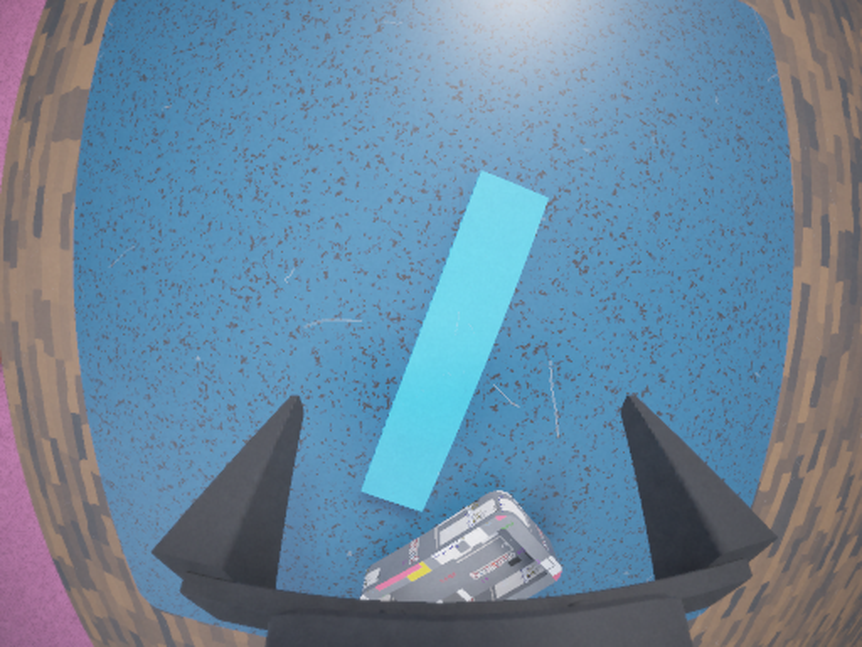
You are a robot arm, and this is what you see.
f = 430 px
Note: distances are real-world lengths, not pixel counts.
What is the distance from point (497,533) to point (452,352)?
85 millimeters
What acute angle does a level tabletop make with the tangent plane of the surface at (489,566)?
0 deg
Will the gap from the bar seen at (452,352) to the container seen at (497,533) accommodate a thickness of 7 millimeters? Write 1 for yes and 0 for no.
1
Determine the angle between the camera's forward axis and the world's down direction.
8 deg
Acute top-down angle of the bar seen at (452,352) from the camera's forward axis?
20 deg
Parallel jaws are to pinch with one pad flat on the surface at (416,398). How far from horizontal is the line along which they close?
90 deg
